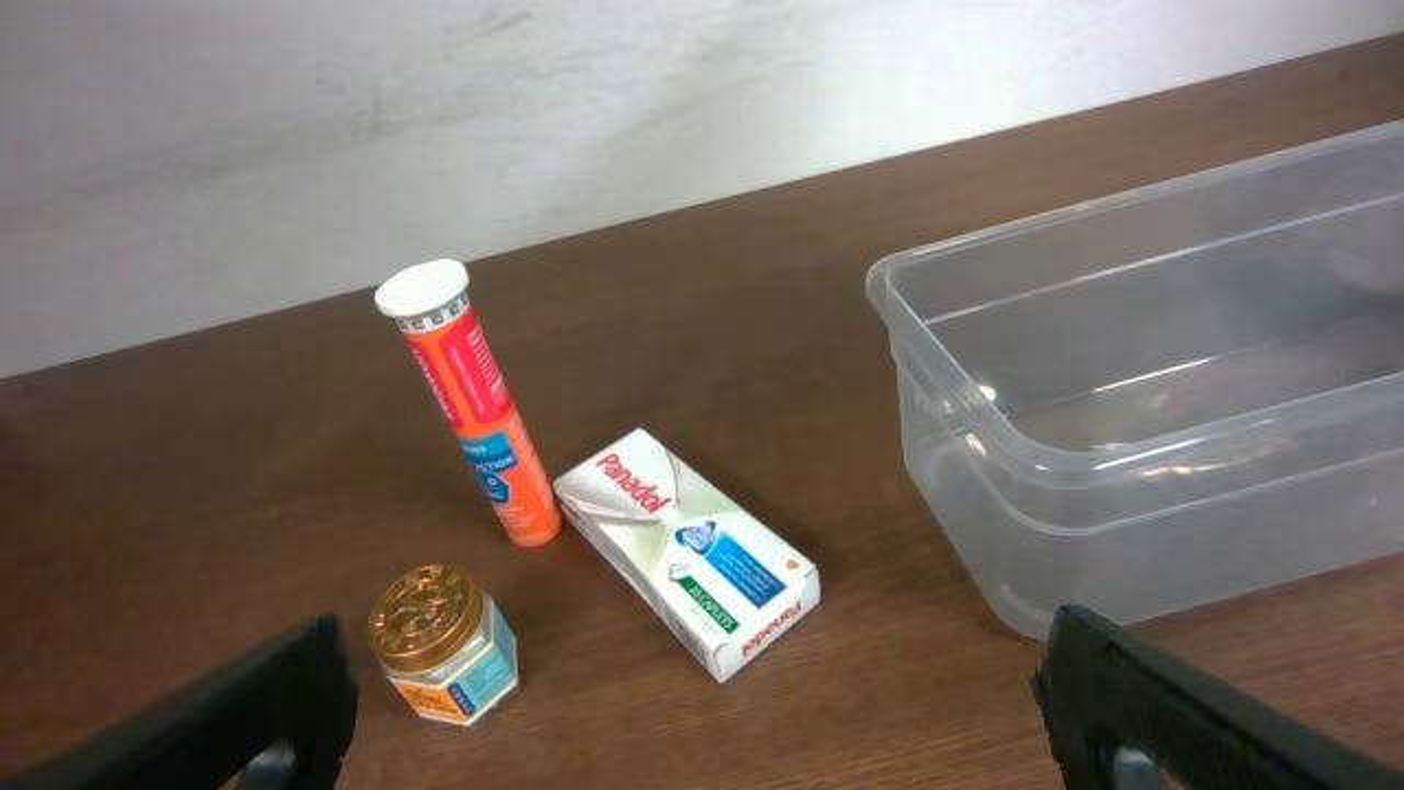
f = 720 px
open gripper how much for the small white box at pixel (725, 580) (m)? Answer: About 0.051 m
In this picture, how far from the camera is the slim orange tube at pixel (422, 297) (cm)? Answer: About 25.5 cm
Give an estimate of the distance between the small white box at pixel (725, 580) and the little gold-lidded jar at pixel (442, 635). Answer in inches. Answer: About 4.0 in
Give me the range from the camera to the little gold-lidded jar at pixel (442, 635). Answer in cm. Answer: About 24.1 cm
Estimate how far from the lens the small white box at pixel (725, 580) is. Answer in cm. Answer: About 26.7 cm
